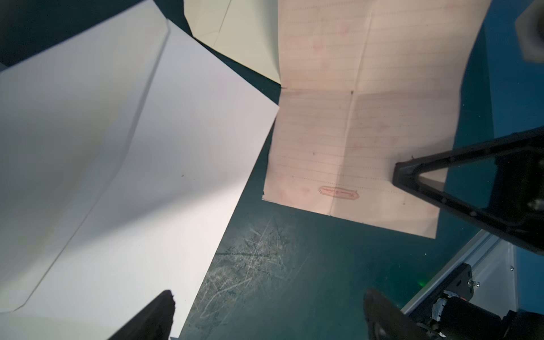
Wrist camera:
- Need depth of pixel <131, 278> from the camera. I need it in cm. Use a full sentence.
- The range from the camera to pixel <131, 278> is 15.1 cm.
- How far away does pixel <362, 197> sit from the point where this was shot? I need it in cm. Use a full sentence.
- In camera coordinates, pixel <362, 197> has a depth of 17.3 cm.
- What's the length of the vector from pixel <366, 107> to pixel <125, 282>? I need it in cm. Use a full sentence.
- The real-world distance between pixel <366, 107> and pixel <125, 282> is approximately 24.3 cm.
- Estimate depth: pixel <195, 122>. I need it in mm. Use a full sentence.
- In this image, the depth of pixel <195, 122> is roughly 161 mm.
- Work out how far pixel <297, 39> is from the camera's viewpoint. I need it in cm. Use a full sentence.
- Relative to the camera, pixel <297, 39> sits at a depth of 16.7 cm.
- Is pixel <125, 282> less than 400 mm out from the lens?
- Yes.
